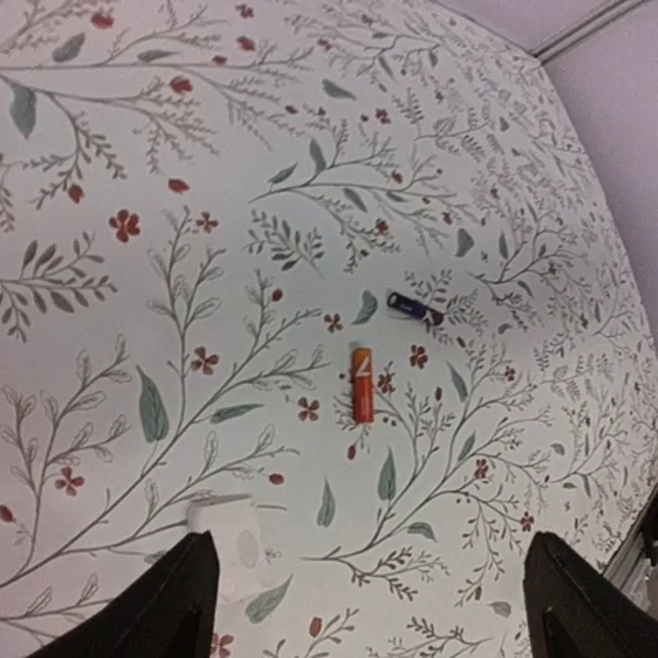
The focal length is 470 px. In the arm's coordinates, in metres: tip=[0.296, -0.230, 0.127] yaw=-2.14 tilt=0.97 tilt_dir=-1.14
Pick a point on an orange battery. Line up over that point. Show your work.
Orange battery: pixel (363, 373)
Spot straight below the gripper: (190, 510)
Gap right in the image: about 0.094 m
Gap up in the image: about 0.078 m
Image right, in the arm's axes = (cos(yaw), sin(yaw)) = (cos(-2.14), sin(-2.14)) = (-0.539, -0.842)
Image up, in the arm's axes = (-sin(yaw), cos(yaw)) = (0.842, -0.539)
Move = gap right * image right + gap up * image up = 0.094 * (-0.539, -0.842) + 0.078 * (0.842, -0.539) = (0.015, -0.121) m
Target = tip + move = (0.296, -0.230) + (0.015, -0.121) = (0.311, -0.351) m
Length of the move = sqrt(0.015^2 + (-0.121)^2) = 0.122 m
Lined up before the move (within 0.02 m)? 0.122 >= 0.02, so no
